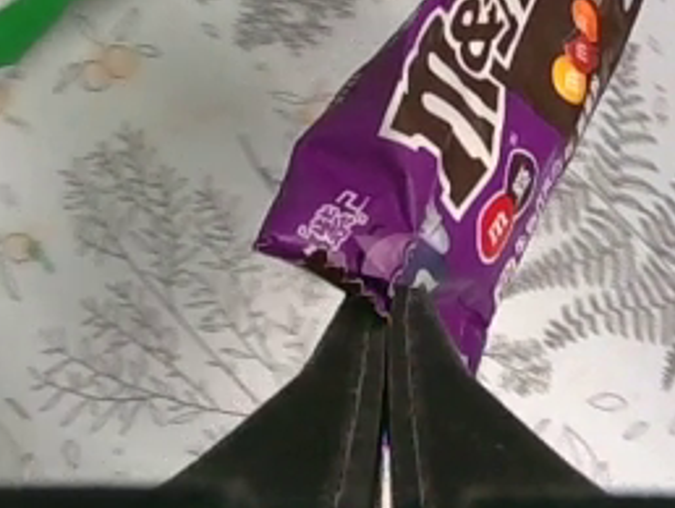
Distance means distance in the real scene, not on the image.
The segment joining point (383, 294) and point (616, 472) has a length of 9 inches.
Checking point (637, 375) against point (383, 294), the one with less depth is point (383, 294).
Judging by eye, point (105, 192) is 11 inches from the camera.
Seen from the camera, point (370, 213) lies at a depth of 5 inches.
